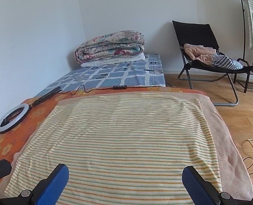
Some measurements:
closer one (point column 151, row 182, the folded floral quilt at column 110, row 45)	Point column 151, row 182
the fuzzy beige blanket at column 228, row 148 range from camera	27.2 cm
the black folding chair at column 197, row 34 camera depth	135.2 cm
